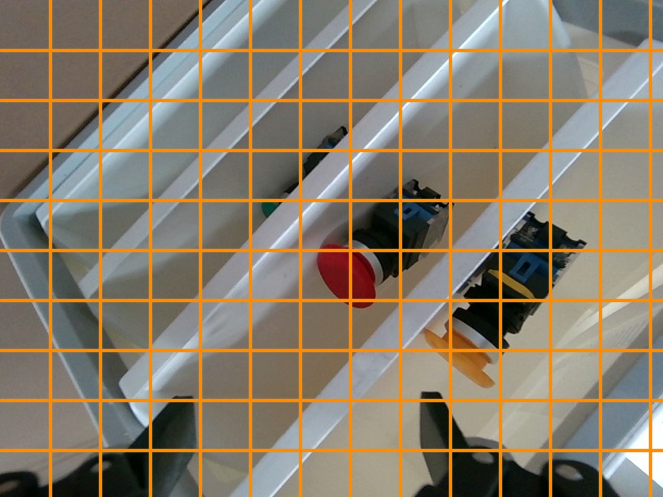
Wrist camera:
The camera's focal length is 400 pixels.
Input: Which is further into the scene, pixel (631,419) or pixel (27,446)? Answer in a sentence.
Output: Of pixel (631,419) and pixel (27,446), the more distant from the viewpoint is pixel (27,446).
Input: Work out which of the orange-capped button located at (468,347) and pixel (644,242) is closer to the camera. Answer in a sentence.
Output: From the camera's viewpoint, the closer of the orange-capped button located at (468,347) and pixel (644,242) is the orange-capped button located at (468,347).
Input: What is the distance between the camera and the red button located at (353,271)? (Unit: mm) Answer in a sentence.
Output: The distance between the lens and the red button located at (353,271) is 201 millimetres.
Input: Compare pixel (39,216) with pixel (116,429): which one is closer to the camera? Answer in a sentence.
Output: Comparing pixel (39,216) with pixel (116,429), the nearer to the camera is pixel (116,429).
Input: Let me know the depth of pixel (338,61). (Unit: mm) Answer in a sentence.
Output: The camera sees pixel (338,61) at a depth of 220 millimetres.
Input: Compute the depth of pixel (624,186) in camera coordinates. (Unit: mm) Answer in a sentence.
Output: The range from the camera to pixel (624,186) is 238 millimetres.
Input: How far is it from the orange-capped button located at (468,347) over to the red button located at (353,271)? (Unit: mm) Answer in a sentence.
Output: Measured point to point, the orange-capped button located at (468,347) and the red button located at (353,271) are 65 millimetres apart.
